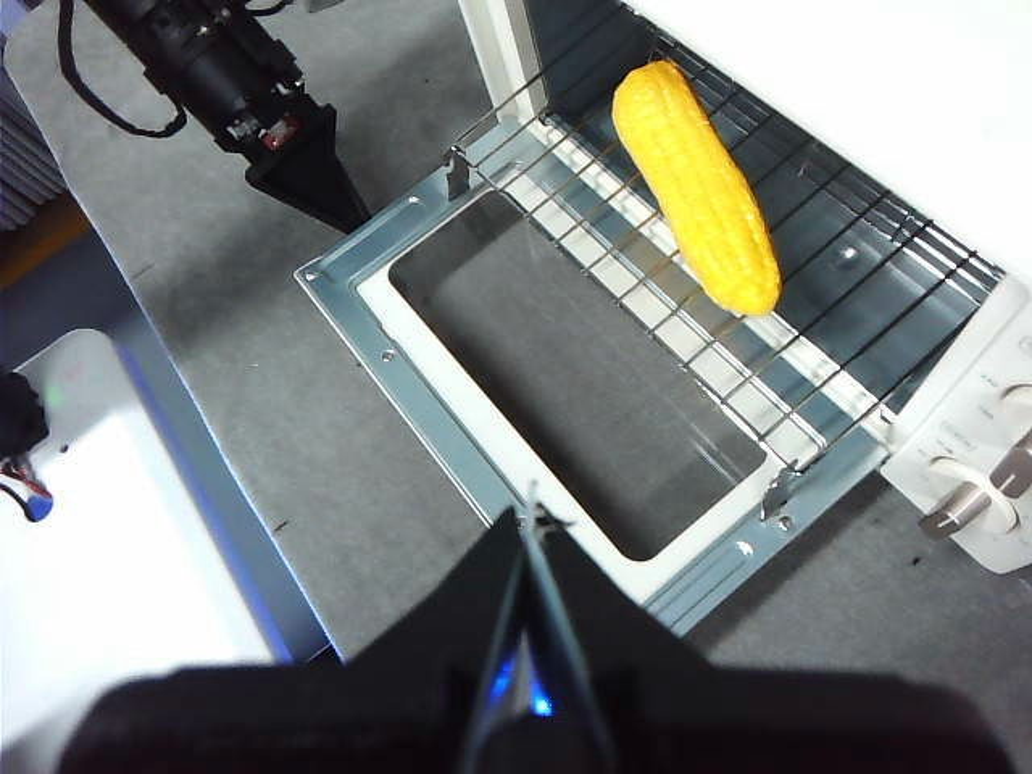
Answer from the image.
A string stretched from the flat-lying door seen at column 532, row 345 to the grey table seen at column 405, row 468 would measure 4 inches.
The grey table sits 16 inches from the camera.
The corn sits 14 inches from the camera.
